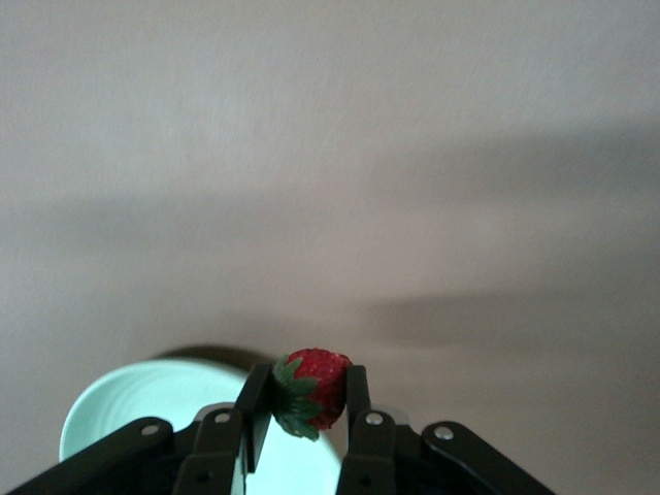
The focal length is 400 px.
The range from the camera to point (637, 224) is 8 in.
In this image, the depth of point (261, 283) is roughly 9 in.
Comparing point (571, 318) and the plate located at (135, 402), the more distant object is the plate located at (135, 402).
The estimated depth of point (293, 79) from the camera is 8 in.
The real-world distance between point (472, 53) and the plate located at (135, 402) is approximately 11 in.
